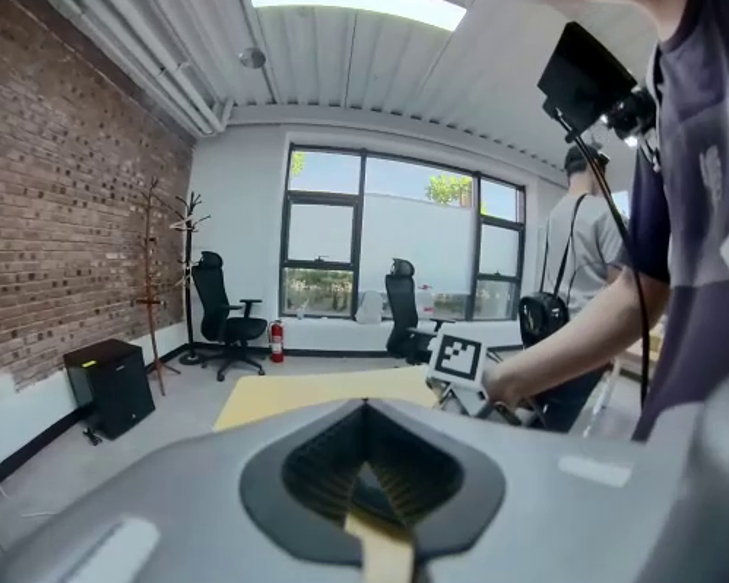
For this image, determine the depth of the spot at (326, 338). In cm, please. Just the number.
235.8

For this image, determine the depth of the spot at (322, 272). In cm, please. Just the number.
254.7

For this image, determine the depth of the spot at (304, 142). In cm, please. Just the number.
227.1

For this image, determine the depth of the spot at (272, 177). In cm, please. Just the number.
211.7

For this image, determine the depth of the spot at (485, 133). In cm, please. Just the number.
220.8

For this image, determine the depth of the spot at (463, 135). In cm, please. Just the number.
225.1

